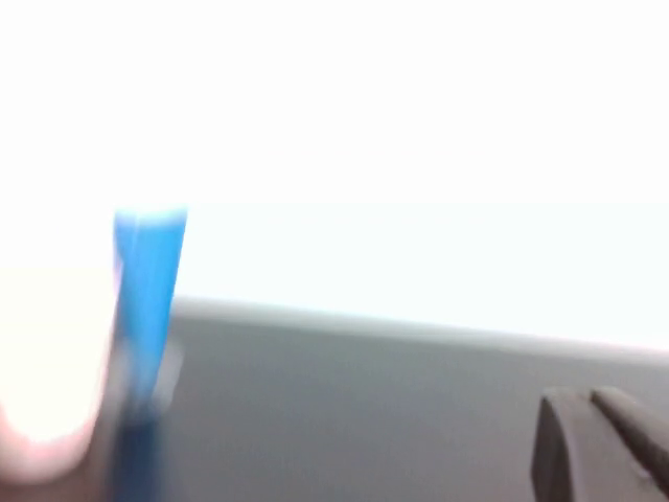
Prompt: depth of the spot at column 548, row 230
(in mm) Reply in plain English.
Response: The spot at column 548, row 230 appears at a camera distance of 577 millimetres.

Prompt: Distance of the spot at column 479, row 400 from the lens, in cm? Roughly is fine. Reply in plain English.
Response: Along the camera's viewing axis, the spot at column 479, row 400 is 47 centimetres out.

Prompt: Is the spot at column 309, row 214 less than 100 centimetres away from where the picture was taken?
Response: Yes

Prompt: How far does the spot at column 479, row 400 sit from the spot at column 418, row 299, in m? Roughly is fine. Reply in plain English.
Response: The spot at column 418, row 299 and the spot at column 479, row 400 are 0.14 metres apart.

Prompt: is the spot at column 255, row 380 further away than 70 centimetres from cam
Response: No

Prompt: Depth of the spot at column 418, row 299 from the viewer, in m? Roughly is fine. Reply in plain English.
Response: From the viewpoint of this photo, the spot at column 418, row 299 is 0.59 metres away.

